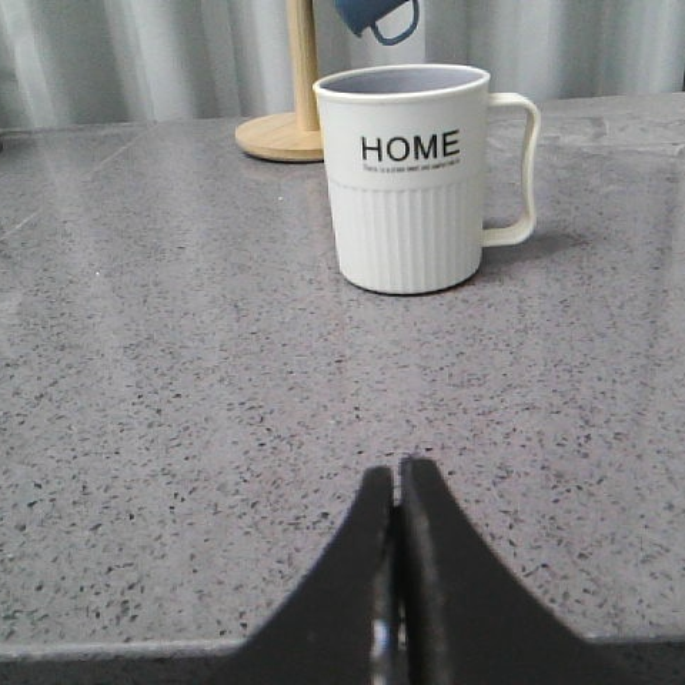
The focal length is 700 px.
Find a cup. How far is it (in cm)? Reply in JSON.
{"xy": [413, 177], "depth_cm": 31.8}
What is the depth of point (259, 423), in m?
0.264
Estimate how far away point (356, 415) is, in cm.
26.5
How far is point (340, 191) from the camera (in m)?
0.336
